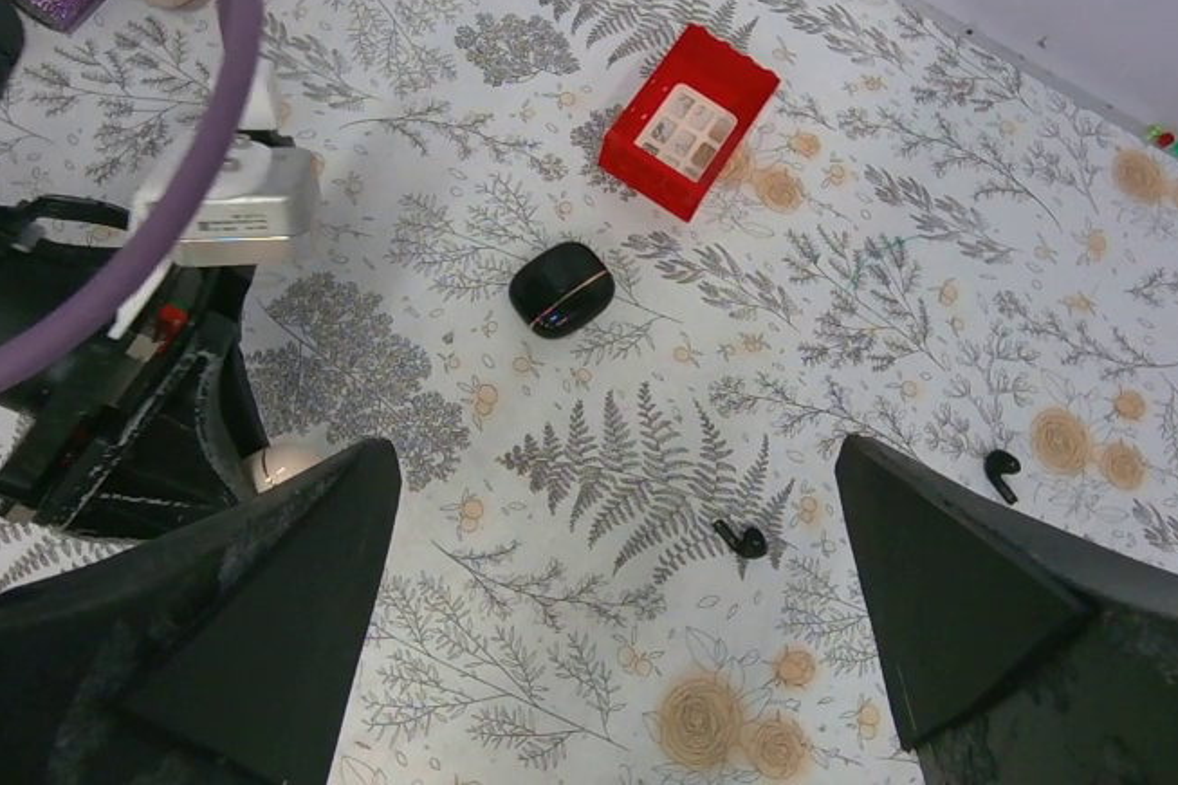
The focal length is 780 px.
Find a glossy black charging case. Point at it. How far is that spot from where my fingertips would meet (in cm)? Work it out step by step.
Where the fingertips would meet: pixel (616, 457), depth ≈ 14.9 cm
Glossy black charging case: pixel (563, 287), depth ≈ 40.9 cm
Forward = object depth - fingertip depth = 40.9 - 14.9 = 26.0 cm
Right of the fingertips ≈ -2.9 cm
Down from the fingertips ≈ -5.6 cm
Distance = sqrt(forward^2 + right^2 + down^2) = sqrt(26.0^2 + (-2.9)^2 + (-5.6)^2) = 26.8 cm
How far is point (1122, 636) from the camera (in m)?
0.065
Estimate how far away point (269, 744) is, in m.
0.096
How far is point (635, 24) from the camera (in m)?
0.491
